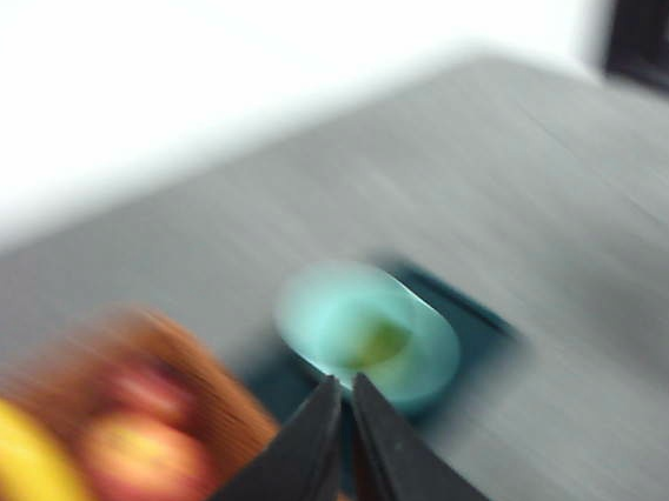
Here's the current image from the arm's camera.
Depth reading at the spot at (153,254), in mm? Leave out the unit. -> 640
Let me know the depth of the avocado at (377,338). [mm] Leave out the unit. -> 512
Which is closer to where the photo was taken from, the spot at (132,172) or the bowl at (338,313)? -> bowl at (338,313)
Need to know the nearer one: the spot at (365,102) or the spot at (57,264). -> spot at (57,264)
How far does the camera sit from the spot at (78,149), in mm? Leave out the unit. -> 690
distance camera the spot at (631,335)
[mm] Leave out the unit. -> 509
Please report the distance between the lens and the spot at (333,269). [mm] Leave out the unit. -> 608
